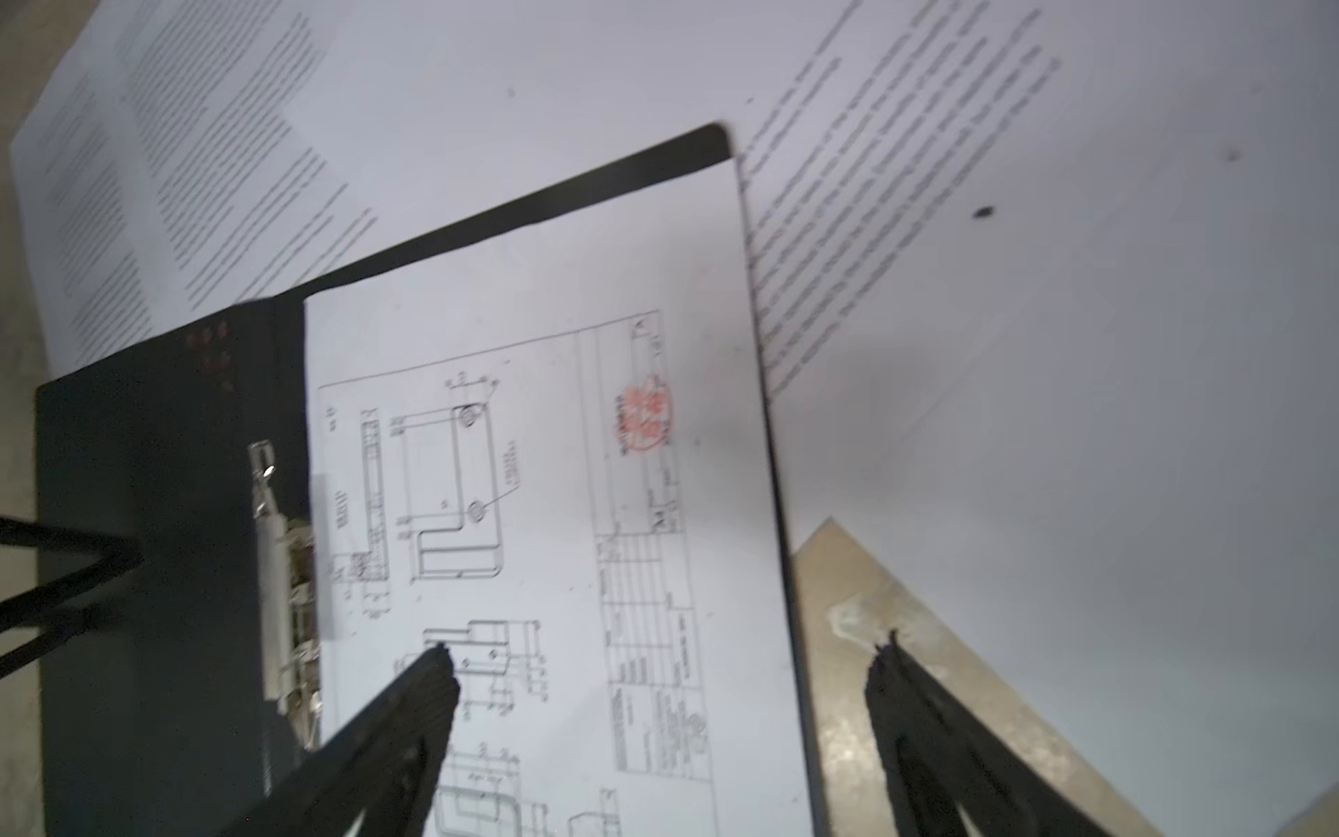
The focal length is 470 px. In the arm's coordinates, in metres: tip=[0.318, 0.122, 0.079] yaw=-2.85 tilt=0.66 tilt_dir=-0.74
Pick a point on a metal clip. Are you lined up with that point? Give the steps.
Metal clip: at (280, 579)
Going straight down, the gripper lands at: (728, 594)
Error right in the picture ≈ -0.218 m
Error up in the picture ≈ -0.014 m (as if seen from straight overhead; perspective puts the point's pixel above the landing spot)
Picture right, in the arm's axes = (cos(yaw), sin(yaw)) = (cos(-2.85), sin(-2.85)) = (-0.958, -0.287)
Picture up, in the arm's axes = (-sin(yaw), cos(yaw)) = (0.287, -0.958)
Move = error right · picture right + error up · picture up = -0.218 · (-0.958, -0.287) + (-0.014) · (0.287, -0.958) = (0.205, 0.076) m
Goal = tip + move = (0.318, 0.122) + (0.205, 0.076) = (0.523, 0.198) m
Distance to move = √(0.205² + 0.076²) = 0.219 m
Lined up (within 0.02 m)? 0.219 ≥ 0.02, so no
